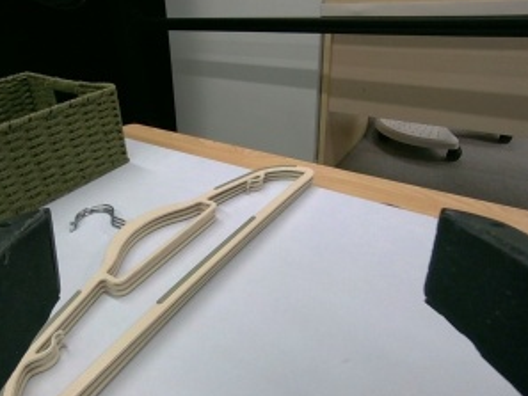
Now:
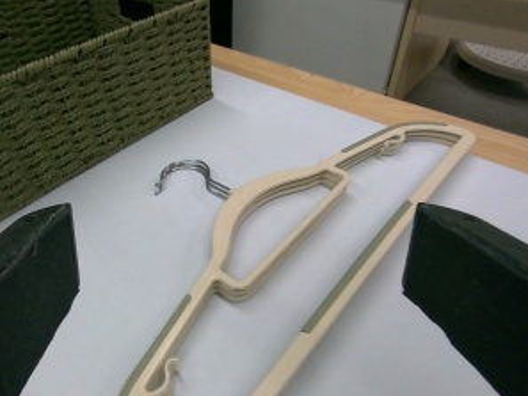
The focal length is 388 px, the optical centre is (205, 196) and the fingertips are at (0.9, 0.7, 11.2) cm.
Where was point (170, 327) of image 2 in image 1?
[62, 311]
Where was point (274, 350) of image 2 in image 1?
[139, 322]
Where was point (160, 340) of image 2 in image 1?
[53, 320]
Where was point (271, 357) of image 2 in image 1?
[135, 327]
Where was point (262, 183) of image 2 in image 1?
[150, 214]
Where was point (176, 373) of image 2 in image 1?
[65, 346]
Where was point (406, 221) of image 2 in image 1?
[253, 231]
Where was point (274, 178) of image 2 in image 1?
[160, 210]
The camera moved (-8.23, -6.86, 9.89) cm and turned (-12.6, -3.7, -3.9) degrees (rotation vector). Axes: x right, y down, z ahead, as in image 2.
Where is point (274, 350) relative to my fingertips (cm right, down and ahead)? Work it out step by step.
Same point in image 1: (139, 322)
Lens distortion: small
Corrected for the turn = (139, 322) rotated by (12.6, 3.7, 3.9) degrees = (162, 228)
Parallax in y = 228 - 350 = -122 px
Pixels from centre = 228 - 196 = 32 px
Depth = (focal length * move down - pixels from centre * move ahead) / parallax = (388 * (-6.86) - 32 * 9.89) / (-122) = (-2661.68 - 316.48) / (-122) = -2978.16 / (-122) = 24.4 cm
Right of the camera = (x - centre x) * depth / focal length = (274 - 205) * 24.4 / 388 = 4.3 cm
Down from the camera = (y - centre y) * depth / focal length = (350 - 196) * 24.4 / 388 = 9.7 cm
From the fingertips = (right, down, depth) - fingertips = (4.3, 9.7, 24.4) - (0.9, 0.7, 11.2) = (3.4, 9.0, 13.2) cm
Would the fingertips close on that exact spot? no
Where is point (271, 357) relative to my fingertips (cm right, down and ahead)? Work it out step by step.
Same point in image 1: (135, 327)
Lens distortion: small
Corrected for the turn = (135, 327) rotated by (12.6, 3.7, 3.9) degrees = (158, 233)
Parallax in y = 233 - 357 = -124 px
Pixels from centre = 233 - 196 = 37 px
Depth = (focal length * move down - pixels from centre * move ahead) / parallax = (388 * (-6.86) - 37 * 9.89) / (-124) = (-2661.68 - 365.93) / (-124) = -3027.61 / (-124) = 24.4 cm
Right of the camera = (x - centre x) * depth / focal length = (271 - 205) * 24.4 / 388 = 4.2 cm
Down from the camera = (y - centre y) * depth / focal length = (357 - 196) * 24.4 / 388 = 10.1 cm
From the fingertips = (right, down, depth) - fingertips = (4.2, 10.1, 24.4) - (0.9, 0.7, 11.2) = (3.3, 9.4, 13.2) cm
Would the fingertips close on that exact spot? no
